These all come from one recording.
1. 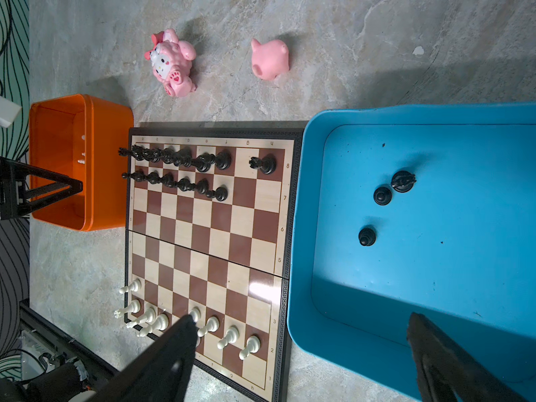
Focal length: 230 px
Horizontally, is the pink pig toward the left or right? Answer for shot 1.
Left
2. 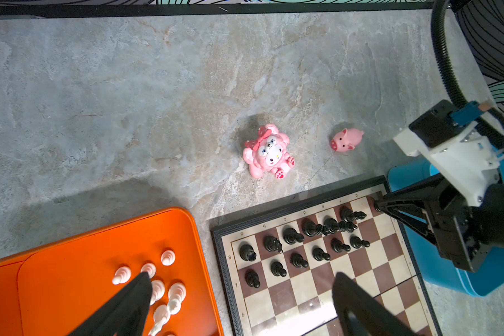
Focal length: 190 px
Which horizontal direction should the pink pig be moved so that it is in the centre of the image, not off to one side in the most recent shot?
Left
